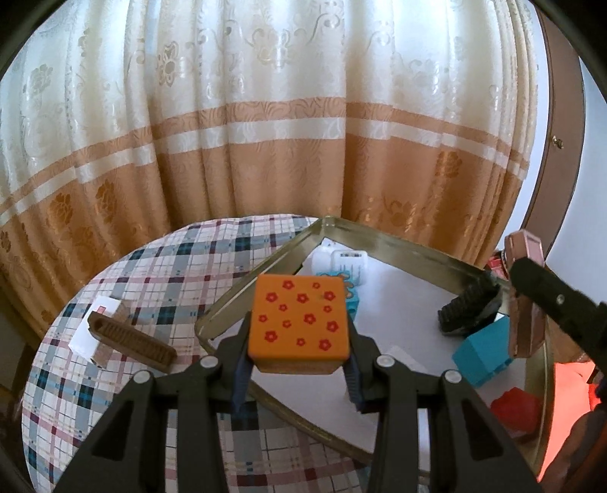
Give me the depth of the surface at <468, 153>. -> 41.2 cm.
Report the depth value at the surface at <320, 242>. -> 27.6 cm.
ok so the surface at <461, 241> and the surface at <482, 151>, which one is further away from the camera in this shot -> The surface at <461, 241>.
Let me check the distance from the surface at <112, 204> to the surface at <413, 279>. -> 52.6 cm.
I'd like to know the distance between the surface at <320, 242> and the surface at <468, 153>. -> 48.4 cm.
